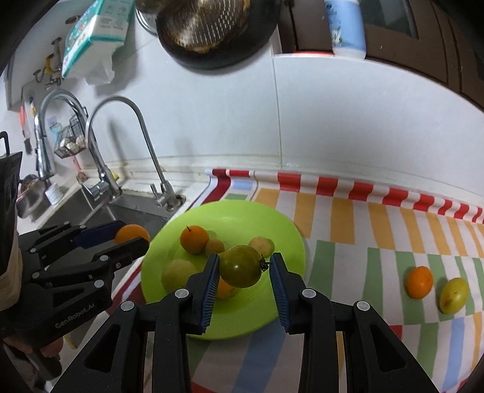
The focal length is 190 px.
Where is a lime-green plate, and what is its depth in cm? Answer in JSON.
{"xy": [234, 221], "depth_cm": 29.1}
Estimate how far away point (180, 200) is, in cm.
39.5
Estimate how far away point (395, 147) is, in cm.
23.0
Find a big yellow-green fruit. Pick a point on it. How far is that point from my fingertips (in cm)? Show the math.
Where the fingertips would meet: pixel (246, 259), depth ~ 12.9 cm
Big yellow-green fruit: pixel (241, 271), depth ~ 10.5 cm
Ahead = object depth - fingertip depth = 10.5 - 12.9 = -2.4 cm
Right of the fingertips ~ -0.3 cm
Down from the fingertips ~ 0.0 cm
Total distance = sqrt(ahead**2 + right**2 + down**2) = sqrt((-2.4)**2 + (-0.3)**2 + 0.0**2) = 2.4 cm
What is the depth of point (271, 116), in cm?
29.1
